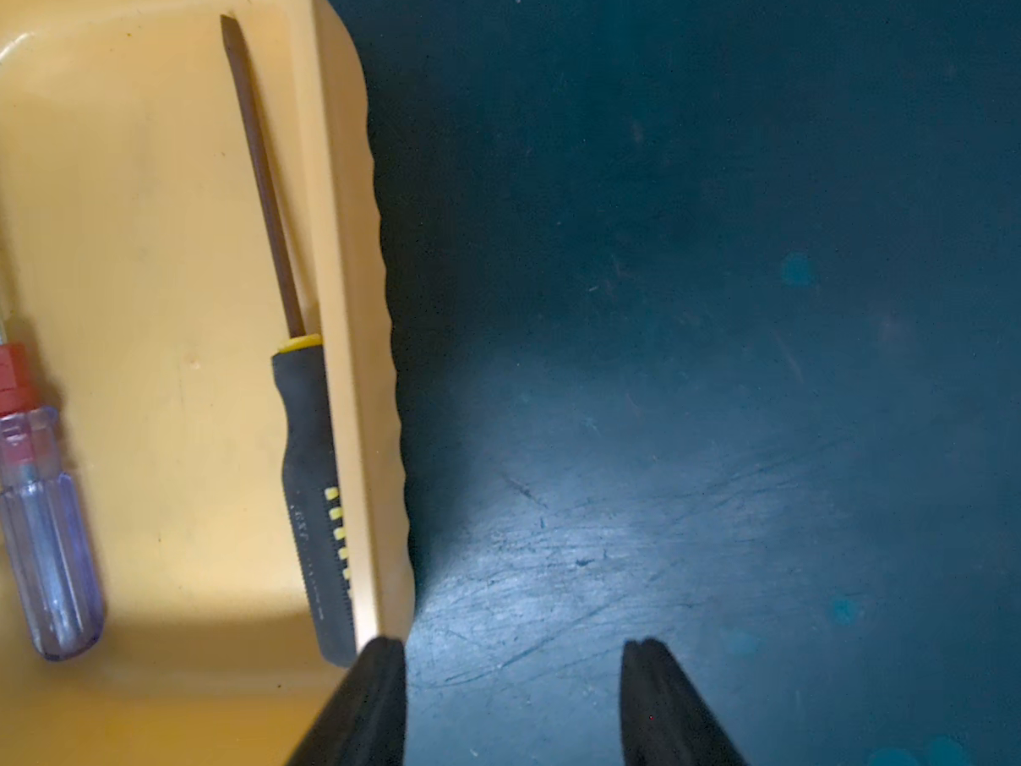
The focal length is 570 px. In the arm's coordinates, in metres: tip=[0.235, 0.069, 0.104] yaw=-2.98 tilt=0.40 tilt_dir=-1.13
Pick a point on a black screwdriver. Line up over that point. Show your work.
Black screwdriver: pixel (309, 469)
Where the gripper would land: (537, 490)
Gap right in the image ≈ -0.069 m
Gap up in the image ≈ 0.012 m
Image right, in the arm's axes = (cos(yaw), sin(yaw)) = (cos(-2.98), sin(-2.98)) = (-0.987, -0.161)
Image up, in the arm's axes = (-sin(yaw), cos(yaw)) = (0.161, -0.987)
Move = gap right × image right + gap up × image up = -0.069 × (-0.987, -0.161) + 0.012 × (0.161, -0.987) = (0.070, -0.001) m
Target = tip + move = (0.235, 0.069) + (0.070, -0.001) = (0.305, 0.068) m
Length of the move = √(0.070² + (-0.001)²) = 0.070 m
Lined up to begin with (within 0.02 m)? 0.070 ≥ 0.02, so no
